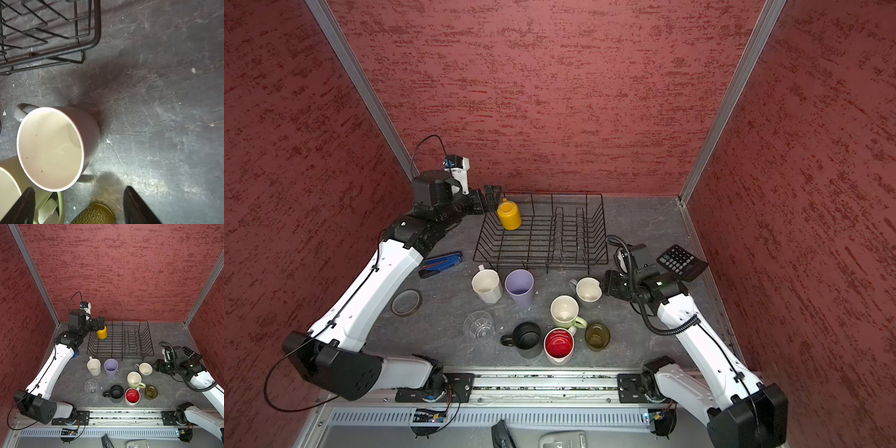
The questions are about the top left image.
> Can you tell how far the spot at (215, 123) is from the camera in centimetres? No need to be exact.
About 22cm
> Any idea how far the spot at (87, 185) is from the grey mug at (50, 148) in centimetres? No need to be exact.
About 9cm
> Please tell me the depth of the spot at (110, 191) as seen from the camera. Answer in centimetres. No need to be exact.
About 24cm
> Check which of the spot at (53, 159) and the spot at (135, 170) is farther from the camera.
The spot at (135, 170)
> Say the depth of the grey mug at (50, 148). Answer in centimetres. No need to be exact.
About 20cm
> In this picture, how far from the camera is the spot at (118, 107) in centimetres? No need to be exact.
About 23cm
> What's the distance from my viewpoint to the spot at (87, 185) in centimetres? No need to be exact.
About 25cm
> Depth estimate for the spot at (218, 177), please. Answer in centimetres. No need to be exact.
About 22cm
